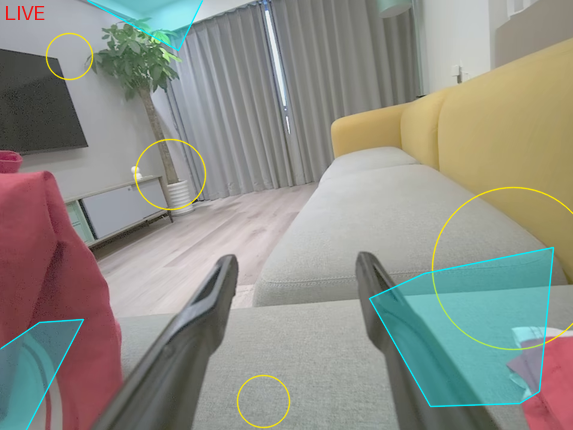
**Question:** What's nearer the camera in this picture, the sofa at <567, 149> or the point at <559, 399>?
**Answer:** The point at <559, 399> is in front.

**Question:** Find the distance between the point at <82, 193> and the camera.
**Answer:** It's roughly 2.51 meters from the lens.

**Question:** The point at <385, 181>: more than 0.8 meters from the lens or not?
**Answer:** Yep.

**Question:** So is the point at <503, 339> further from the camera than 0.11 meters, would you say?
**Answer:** Yep.

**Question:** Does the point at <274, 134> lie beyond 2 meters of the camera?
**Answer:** Yep.

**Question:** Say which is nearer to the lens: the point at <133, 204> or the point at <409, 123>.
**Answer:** It looks like the point at <409, 123> is nearer.

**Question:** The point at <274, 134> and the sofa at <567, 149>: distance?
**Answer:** roughly 3.32 meters

